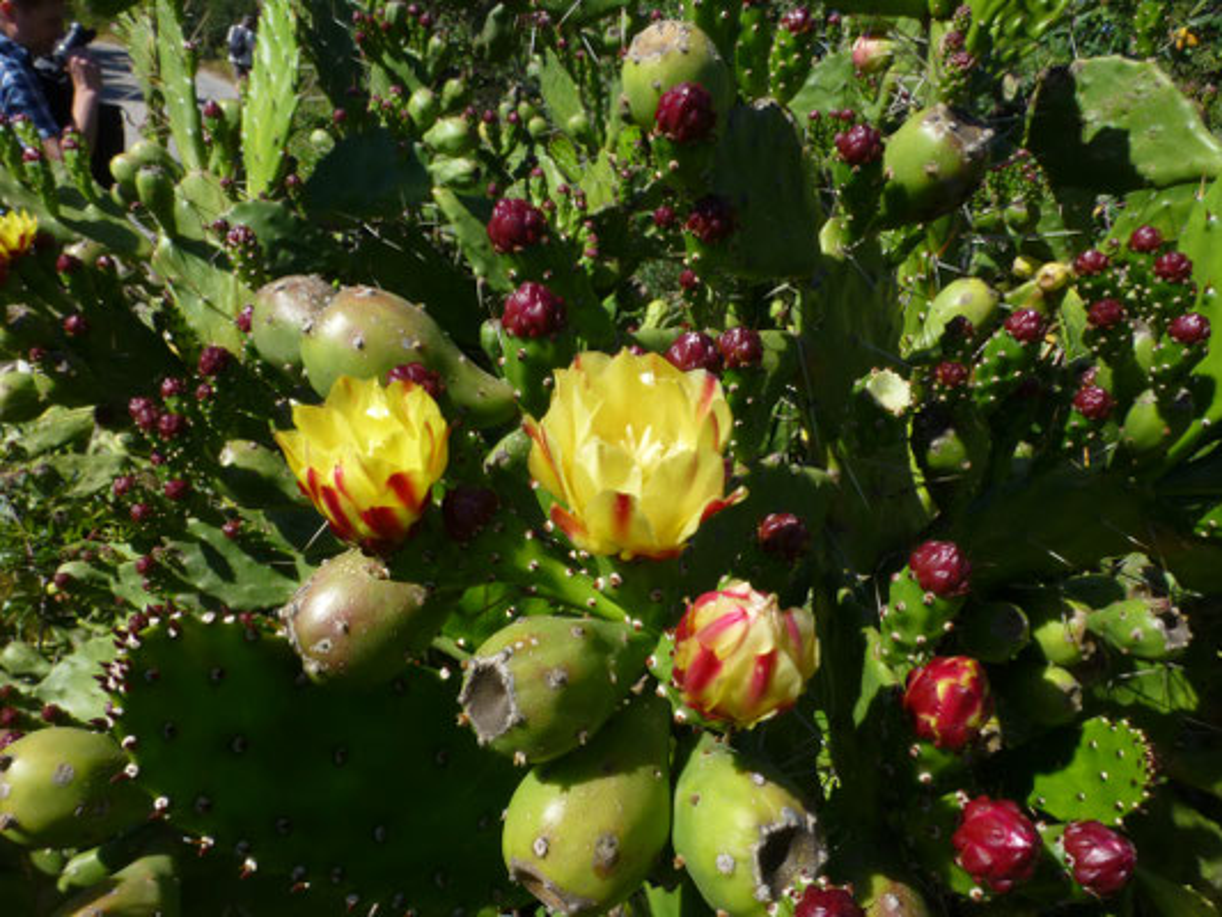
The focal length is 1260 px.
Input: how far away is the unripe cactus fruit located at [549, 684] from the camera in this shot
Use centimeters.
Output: The depth is 37.1 cm.
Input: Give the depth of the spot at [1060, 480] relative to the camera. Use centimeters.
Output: 57.3 cm or so.
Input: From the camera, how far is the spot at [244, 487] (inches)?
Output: Estimated at 21.9 in.
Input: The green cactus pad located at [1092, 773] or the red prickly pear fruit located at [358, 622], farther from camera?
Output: The more distant is the green cactus pad.
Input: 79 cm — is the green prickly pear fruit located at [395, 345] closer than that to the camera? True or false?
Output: true
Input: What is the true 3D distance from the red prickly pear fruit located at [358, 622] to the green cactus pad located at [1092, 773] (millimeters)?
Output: Straight line: 293 mm.
